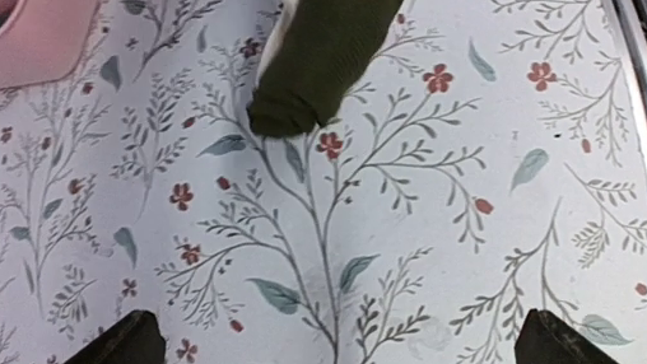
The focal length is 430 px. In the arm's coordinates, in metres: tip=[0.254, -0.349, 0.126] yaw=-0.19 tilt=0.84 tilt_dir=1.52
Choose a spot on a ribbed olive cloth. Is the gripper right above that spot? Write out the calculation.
Ribbed olive cloth: pixel (344, 15)
Where the gripper would land: (380, 311)
Error right in the picture ≈ -0.004 m
Error up in the picture ≈ 0.119 m
Picture right, in the arm's axes = (cos(yaw), sin(yaw)) = (cos(-0.19), sin(-0.19)) = (0.982, -0.189)
Picture up, in the arm's axes = (-sin(yaw), cos(yaw)) = (0.189, 0.982)
Move = error right × picture right + error up × picture up = -0.004 × (0.982, -0.189) + 0.119 × (0.189, 0.982) = (0.019, 0.118) m
Target = tip + move = (0.254, -0.349) + (0.019, 0.118) = (0.273, -0.231) m
Length of the move = √(0.019² + 0.118²) = 0.120 m
Lined up (within 0.02 m)? 0.120 ≥ 0.02, so no
